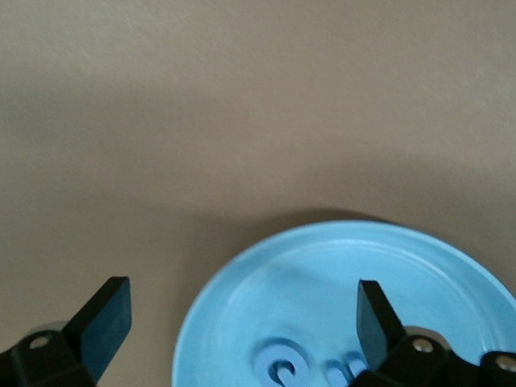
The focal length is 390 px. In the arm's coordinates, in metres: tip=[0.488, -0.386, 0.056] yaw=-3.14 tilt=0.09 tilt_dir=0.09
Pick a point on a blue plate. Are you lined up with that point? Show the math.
Blue plate: at (276, 291)
Spot straight below the gripper: (256, 262)
Error right in the image ≈ 0.009 m
Error up in the image ≈ -0.022 m
Image right, in the arm's axes = (cos(yaw), sin(yaw)) = (cos(-3.14), sin(-3.14)) = (-1.000, -0.002)
Image up, in the arm's axes = (-sin(yaw), cos(yaw)) = (0.002, -1.000)
Move = error right × image right + error up × image up = 0.009 × (-1.000, -0.002) + (-0.022) × (0.002, -1.000) = (-0.009, 0.022) m
Goal = tip + move = (0.488, -0.386) + (-0.009, 0.022) = (0.479, -0.364) m
Distance to move = √((-0.009)² + 0.022²) = 0.024 m
Lined up (within 0.02 m)? 0.024 ≥ 0.02, so no
